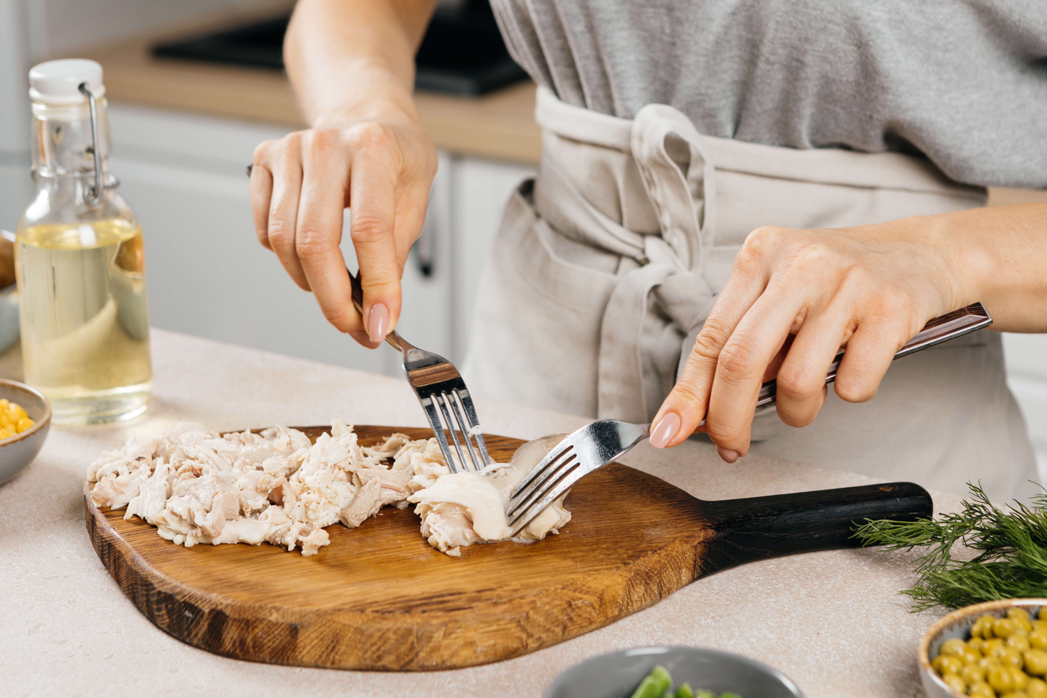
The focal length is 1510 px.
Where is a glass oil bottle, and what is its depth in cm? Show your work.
Pixel: (81, 260)
Opposite edges: (62, 62), (96, 423)
Span in the image = √((96 - 62)² + (423 - 62)²) = 363 px
Real span ≈ 17.2 cm
Distance from the camera = focal length × real span / span in the image = 1510 × 17.2 / 363 = 71.5 cm
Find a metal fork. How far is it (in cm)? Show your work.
Pixel: (627, 436)
Opposite edges: (506, 508), (987, 311)
Span in the image = √((987 - 506)² + (508 - 311)²) = 520 px
Real span ≈ 21.7 cm
Distance from the camera = focal length × real span / span in the image = 1510 × 21.7 / 520 = 63.0 cm
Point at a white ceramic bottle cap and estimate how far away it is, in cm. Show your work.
Pixel: (65, 81)
Opposite edges: (29, 85), (101, 76)
Span in the image = √((101 - 29)² + (85 - 76)²) = 73 px
Real span ≈ 3.3 cm
Distance from the camera = focal length × real span / span in the image = 1510 × 3.3 / 73 = 68.3 cm
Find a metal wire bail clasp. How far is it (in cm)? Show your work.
Pixel: (99, 180)
Opposite edges: (86, 83), (99, 201)
Span in the image = √((99 - 86)² + (201 - 83)²) = 119 px
Real span ≈ 5.6 cm
Distance from the camera = focal length × real span / span in the image = 1510 × 5.6 / 119 = 71.1 cm
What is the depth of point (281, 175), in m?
0.71
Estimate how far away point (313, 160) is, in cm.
70.3
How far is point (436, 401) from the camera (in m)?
0.69
